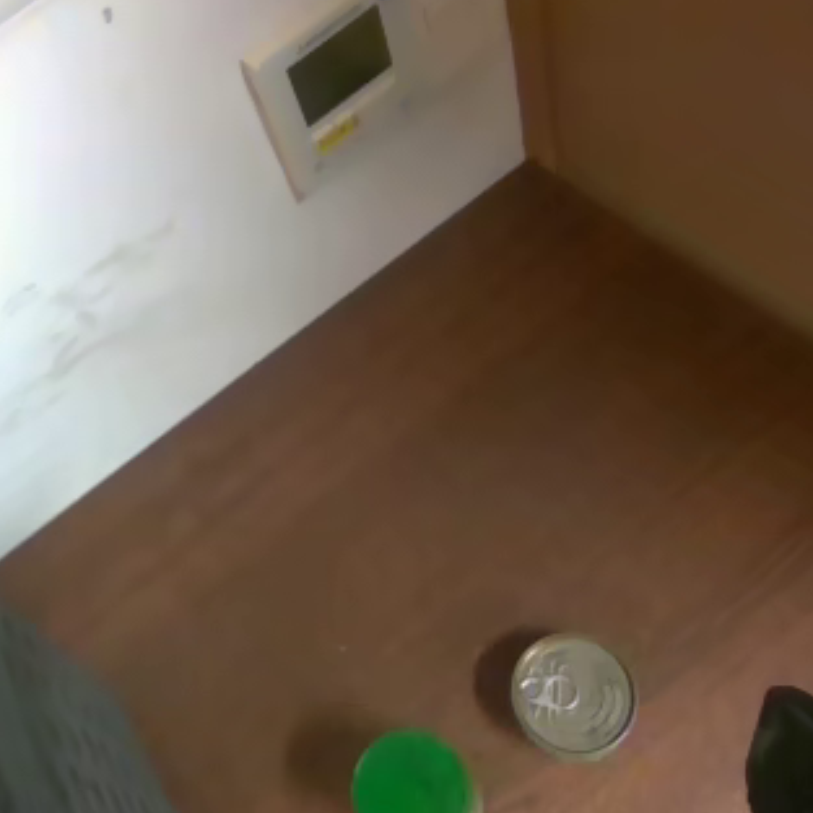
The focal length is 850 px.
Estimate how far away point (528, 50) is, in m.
0.69
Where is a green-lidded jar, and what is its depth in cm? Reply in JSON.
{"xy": [416, 801], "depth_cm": 47.1}
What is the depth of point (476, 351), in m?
0.71
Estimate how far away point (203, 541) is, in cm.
68.8
